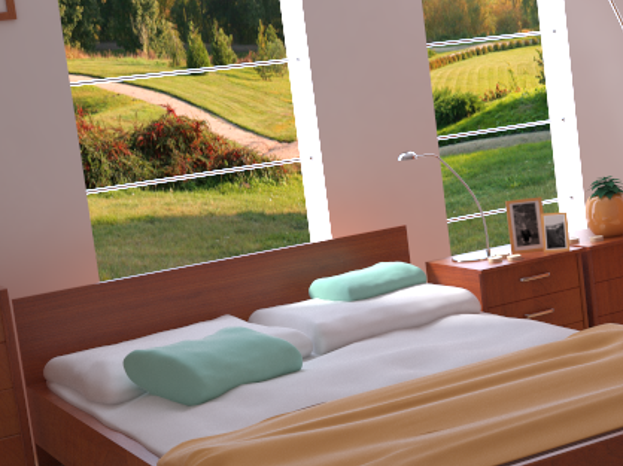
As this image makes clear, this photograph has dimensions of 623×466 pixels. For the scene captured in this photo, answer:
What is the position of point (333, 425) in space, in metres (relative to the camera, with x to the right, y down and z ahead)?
(0.05, 0.46, 3.15)

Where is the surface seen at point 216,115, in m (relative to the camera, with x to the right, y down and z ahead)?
(-0.49, -0.62, 6.99)

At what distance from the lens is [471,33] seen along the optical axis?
7.25 m

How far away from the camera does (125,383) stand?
12.5 ft

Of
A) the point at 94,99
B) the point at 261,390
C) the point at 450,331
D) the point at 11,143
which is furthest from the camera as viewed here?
the point at 94,99

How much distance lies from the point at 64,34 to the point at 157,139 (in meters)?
0.69

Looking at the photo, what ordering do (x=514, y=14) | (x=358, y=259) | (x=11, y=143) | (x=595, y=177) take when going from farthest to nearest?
(x=514, y=14)
(x=595, y=177)
(x=358, y=259)
(x=11, y=143)

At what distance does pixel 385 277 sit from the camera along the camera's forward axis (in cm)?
445

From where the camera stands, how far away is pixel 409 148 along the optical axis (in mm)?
5135

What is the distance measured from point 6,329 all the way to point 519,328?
155 centimetres

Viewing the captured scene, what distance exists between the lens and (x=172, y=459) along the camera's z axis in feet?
10.1

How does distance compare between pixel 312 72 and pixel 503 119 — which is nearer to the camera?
pixel 312 72

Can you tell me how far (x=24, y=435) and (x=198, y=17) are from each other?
10.7 ft

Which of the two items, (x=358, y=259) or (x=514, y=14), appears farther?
(x=514, y=14)

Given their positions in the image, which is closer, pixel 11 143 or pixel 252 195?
pixel 11 143

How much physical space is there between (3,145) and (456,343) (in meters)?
1.66

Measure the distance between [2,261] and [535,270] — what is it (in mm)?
1801

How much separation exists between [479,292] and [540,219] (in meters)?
0.42

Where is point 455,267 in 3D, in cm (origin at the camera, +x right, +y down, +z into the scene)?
(50, 12, 462)

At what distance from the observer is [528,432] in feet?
9.52

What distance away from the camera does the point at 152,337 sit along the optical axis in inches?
169

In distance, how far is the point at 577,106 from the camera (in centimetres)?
547

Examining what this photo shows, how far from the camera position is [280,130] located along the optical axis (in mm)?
7094
